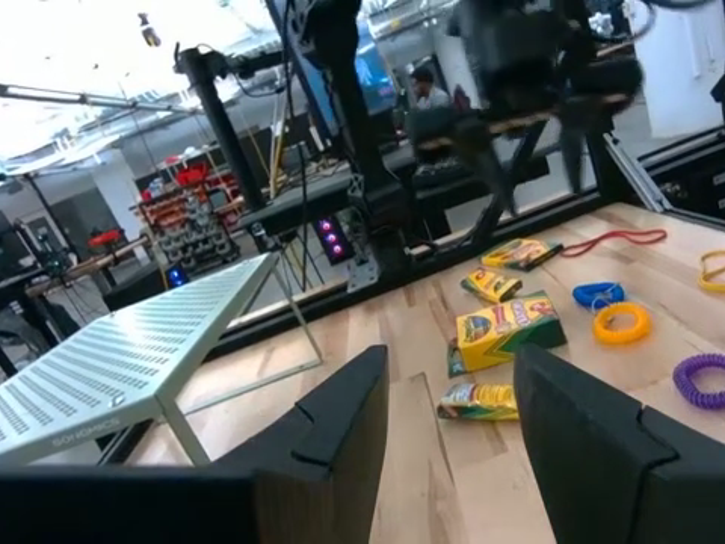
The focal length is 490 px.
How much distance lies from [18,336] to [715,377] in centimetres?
468.7

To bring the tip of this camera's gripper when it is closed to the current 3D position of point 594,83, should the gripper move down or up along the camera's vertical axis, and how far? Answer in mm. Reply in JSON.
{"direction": "up", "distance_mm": 164}

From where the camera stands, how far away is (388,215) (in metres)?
0.724

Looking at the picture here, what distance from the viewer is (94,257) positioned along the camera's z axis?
4.680 meters

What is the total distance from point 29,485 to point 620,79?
41.8 cm

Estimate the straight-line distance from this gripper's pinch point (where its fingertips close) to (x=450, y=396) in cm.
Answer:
30.4

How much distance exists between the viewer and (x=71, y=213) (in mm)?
4887

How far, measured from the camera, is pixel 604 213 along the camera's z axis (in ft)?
2.281

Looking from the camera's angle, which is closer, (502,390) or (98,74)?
(502,390)

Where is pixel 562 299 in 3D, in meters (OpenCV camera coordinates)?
(0.216, 0.030, 0.508)

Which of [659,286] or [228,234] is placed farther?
[228,234]

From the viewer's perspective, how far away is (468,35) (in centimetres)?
38.6

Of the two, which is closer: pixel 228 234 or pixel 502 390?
pixel 502 390

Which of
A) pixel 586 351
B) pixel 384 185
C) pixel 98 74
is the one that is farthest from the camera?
pixel 98 74

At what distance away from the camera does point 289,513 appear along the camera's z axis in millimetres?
43

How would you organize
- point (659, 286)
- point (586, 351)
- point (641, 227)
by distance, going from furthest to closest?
point (641, 227) → point (659, 286) → point (586, 351)

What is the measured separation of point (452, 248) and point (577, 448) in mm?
694

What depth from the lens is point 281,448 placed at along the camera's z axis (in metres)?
0.062

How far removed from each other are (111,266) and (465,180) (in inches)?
173.41

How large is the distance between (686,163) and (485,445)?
613mm

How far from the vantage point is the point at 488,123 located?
382mm

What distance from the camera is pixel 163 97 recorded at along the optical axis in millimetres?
4896

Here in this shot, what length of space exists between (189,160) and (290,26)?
4.627 m

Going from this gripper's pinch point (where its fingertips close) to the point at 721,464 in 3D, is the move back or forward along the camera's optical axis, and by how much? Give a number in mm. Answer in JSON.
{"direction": "back", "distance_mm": 54}

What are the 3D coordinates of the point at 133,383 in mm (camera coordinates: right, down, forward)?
(-140, 68, 313)

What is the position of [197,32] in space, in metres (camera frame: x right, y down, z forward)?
(-1.552, -2.267, 4.788)

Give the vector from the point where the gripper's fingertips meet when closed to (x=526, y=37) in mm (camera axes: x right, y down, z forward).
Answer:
(93, -183, 222)
